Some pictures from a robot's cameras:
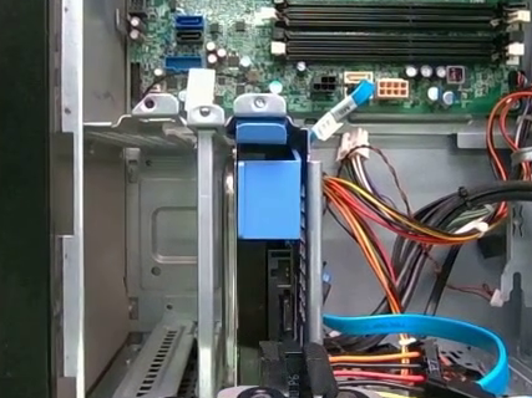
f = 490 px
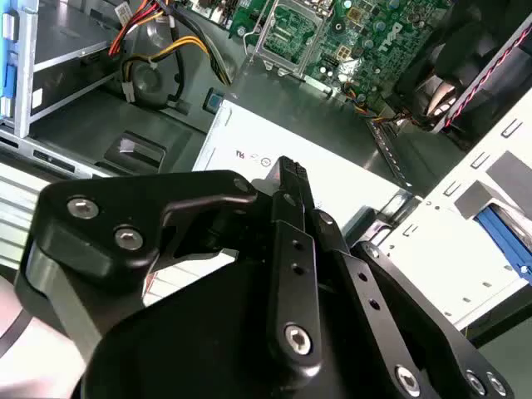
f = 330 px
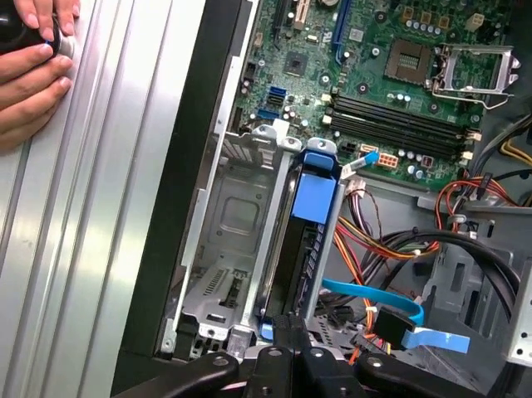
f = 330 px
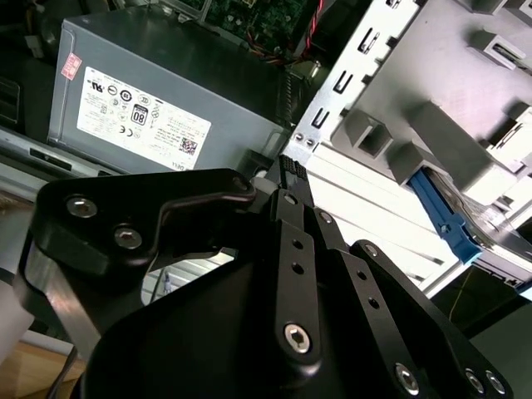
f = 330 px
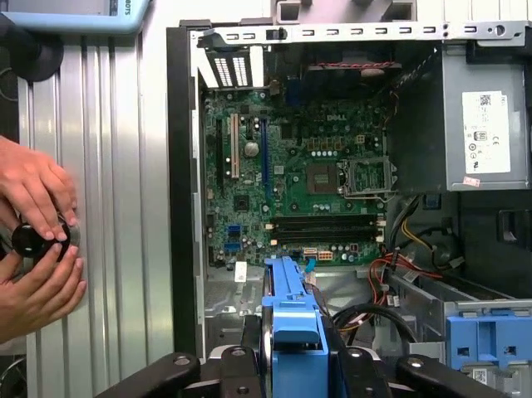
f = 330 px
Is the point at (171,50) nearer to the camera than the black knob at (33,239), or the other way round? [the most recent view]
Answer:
the point at (171,50)
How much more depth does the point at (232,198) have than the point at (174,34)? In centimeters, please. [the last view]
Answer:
~15.5 cm
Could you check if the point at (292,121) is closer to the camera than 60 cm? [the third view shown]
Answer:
yes
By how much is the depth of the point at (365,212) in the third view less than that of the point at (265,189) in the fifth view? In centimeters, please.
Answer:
10.7 cm
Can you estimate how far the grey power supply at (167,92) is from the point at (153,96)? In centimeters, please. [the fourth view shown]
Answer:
~0.9 cm
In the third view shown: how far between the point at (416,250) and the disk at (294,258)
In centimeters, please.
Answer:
~14.9 cm
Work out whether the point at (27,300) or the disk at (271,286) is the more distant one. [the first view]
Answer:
the disk at (271,286)
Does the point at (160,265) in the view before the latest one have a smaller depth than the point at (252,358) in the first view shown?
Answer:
yes
